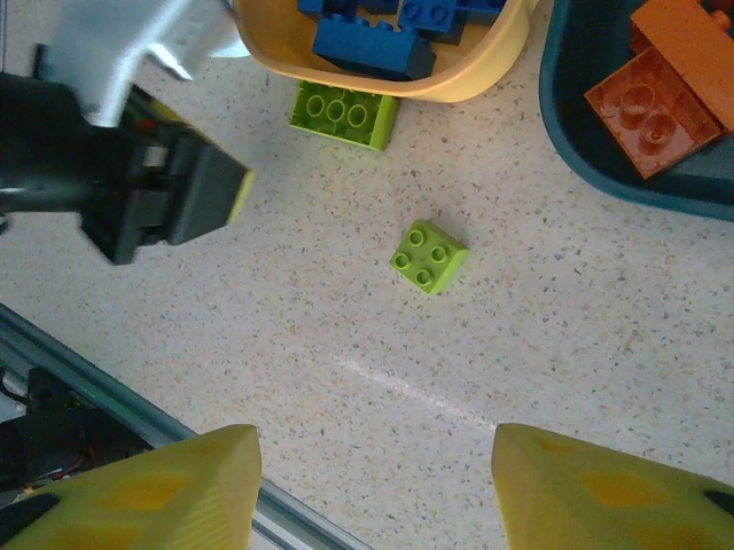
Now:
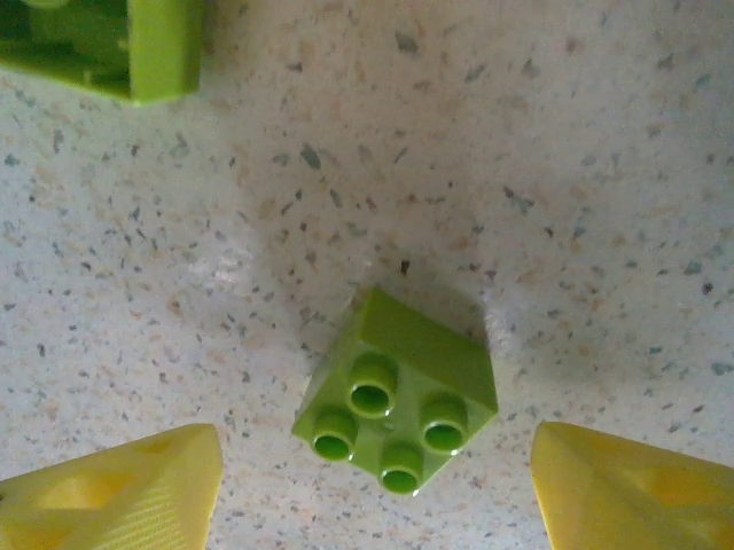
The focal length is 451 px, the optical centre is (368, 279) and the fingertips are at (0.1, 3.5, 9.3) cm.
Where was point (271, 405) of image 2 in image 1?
[383, 277]
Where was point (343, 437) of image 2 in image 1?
[404, 255]
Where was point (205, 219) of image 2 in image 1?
[376, 195]
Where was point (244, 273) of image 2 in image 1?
[385, 215]
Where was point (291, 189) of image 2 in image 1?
[406, 184]
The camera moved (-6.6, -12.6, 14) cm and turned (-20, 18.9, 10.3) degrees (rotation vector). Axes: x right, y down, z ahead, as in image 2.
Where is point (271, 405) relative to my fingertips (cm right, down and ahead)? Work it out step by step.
Match in image 1: (383, 277)
Lens distortion: small
Corrected for the turn = (383, 277) rotated by (20, -18.9, -10.3) degrees = (209, 119)
Shift in y = 119 - 405 = -286 px
Pixels from centre = 119 - 279 = -160 px
Depth = (focal length * move down - pixels from centre * move ahead) / shift = (451 * (-12.6) - (-160) * 14) / (-286) = (-5682.6 - (-2240)) / (-286) = -3442.6 / (-286) = 12.0 cm
Right of the camera = (x - centre x) * depth / focal length = (271 - 368) * 12.0 / 451 = -2.6 cm
Down from the camera = (y - centre y) * depth / focal length = (405 - 279) * 12.0 / 451 = 3.4 cm
Offset = (right, down, depth) - fingertips = (-2.6, 3.4, 12.0) - (0.1, 3.5, 9.3) = (-2.7, -0.1, 2.7) cm
Between the fingers? no
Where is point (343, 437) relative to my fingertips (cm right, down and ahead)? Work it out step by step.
Match in image 1: (404, 255)
Lens distortion: small
Corrected for the turn = (404, 255) rotated by (20, -18.9, -10.3) degrees = (227, 90)
Shift in y = 90 - 437 = -347 px
Pixels from centre = 90 - 279 = -189 px
Depth = (focal length * move down - pixels from centre * move ahead) / shift = (451 * (-12.6) - (-189) * 14) / (-347) = (-5682.6 - (-2646)) / (-347) = -3036.6 / (-347) = 8.8 cm
Right of the camera = (x - centre x) * depth / focal length = (343 - 368) * 8.8 / 451 = -0.5 cm
Down from the camera = (y - centre y) * depth / focal length = (437 - 279) * 8.8 / 451 = 3.1 cm
Offset = (right, down, depth) - fingertips = (-0.5, 3.1, 8.8) - (0.1, 3.5, 9.3) = (-0.6, -0.4, -0.5) cm
Between the fingers? yes
